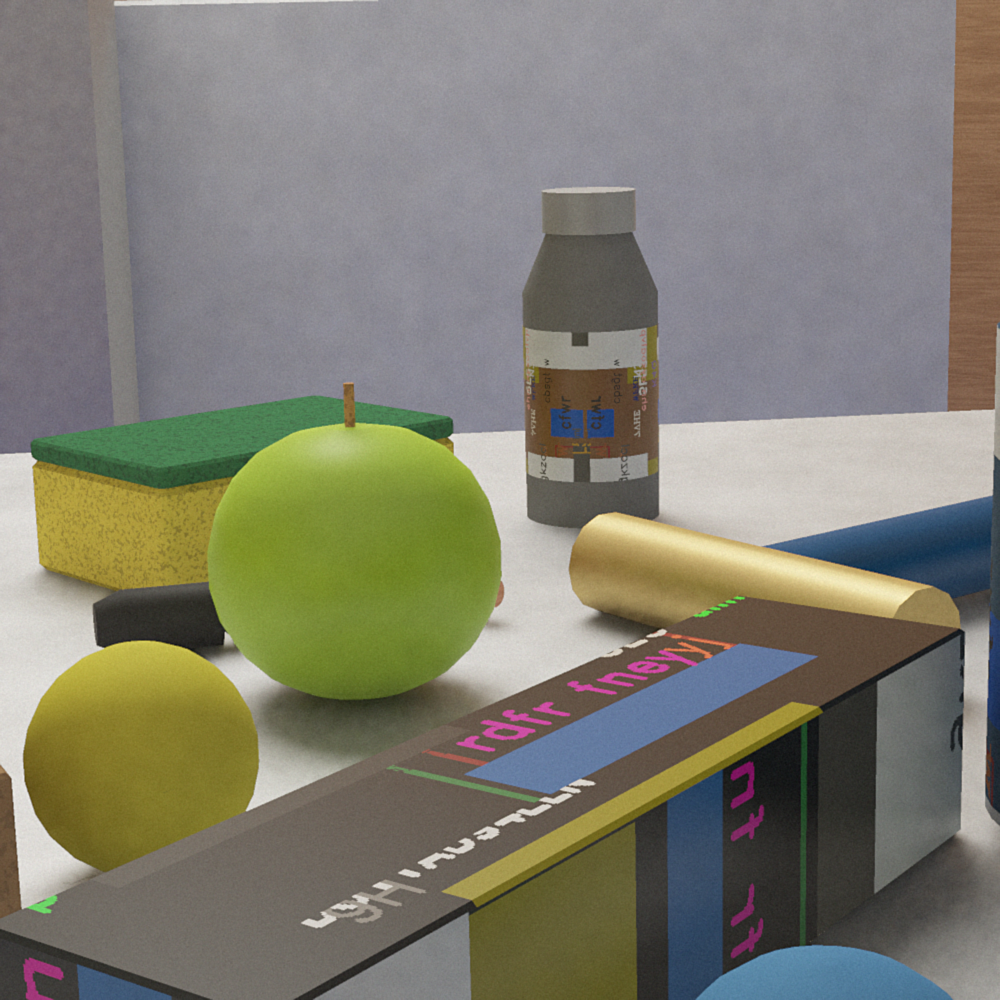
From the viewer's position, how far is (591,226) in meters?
0.640

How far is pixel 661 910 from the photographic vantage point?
0.300 m

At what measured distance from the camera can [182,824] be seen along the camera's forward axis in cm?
36.1

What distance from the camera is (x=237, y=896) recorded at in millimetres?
265

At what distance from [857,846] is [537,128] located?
1542 mm

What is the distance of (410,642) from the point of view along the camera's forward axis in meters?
0.457

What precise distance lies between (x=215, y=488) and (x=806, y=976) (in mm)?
362

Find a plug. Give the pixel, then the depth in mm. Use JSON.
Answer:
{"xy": [159, 616], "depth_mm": 517}

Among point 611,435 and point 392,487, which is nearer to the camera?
point 392,487

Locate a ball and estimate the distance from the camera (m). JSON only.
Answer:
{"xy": [138, 752], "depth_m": 0.357}

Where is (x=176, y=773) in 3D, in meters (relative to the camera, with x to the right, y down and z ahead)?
(-0.056, 0.048, 0.358)

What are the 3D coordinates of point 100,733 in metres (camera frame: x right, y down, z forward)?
(-0.070, 0.041, 0.358)

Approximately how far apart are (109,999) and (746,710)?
128 mm

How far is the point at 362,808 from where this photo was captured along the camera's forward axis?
29.6cm

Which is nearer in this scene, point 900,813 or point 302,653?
point 900,813

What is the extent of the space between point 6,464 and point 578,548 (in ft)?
1.056

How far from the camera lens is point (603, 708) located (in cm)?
33.9

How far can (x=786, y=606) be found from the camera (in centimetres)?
39.9

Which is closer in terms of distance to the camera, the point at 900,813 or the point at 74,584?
the point at 900,813
